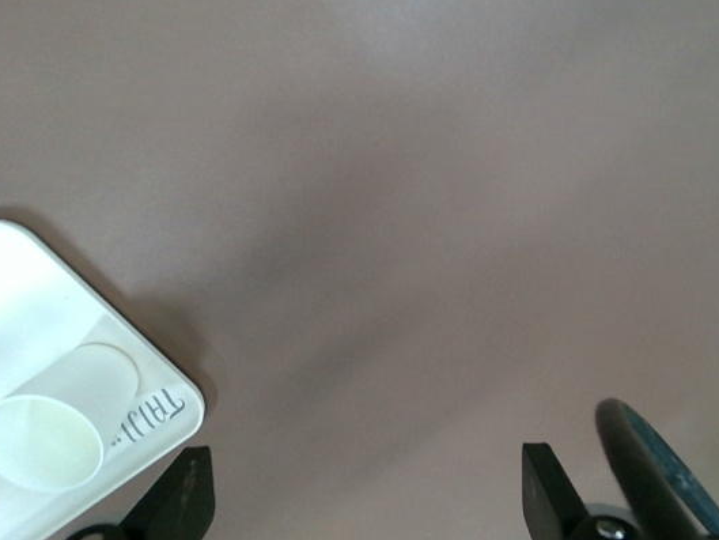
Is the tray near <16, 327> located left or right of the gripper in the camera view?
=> left
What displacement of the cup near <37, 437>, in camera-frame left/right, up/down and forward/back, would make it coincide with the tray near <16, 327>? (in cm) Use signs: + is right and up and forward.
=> [-3.4, 7.4, 2.7]
